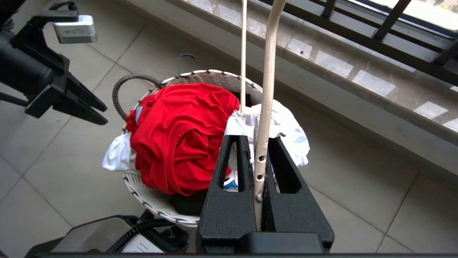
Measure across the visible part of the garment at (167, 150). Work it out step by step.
Physical span ≈ 22.6 cm
Edges: (153, 188), (194, 83)
Apparent span = sqrt((194 - 153)^2 + (188 - 83)^2) = 113 px
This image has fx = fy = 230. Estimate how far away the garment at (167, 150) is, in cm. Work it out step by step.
Depth = focal length * physical span / apparent span = 230 * 22.6 / 113 = 46.0 cm
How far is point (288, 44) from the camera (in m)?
0.598
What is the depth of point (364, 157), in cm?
74.6
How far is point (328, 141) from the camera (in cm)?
78.0
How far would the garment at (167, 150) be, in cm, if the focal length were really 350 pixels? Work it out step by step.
Depth = focal length * physical span / apparent span = 350 * 22.6 / 113 = 70.0 cm
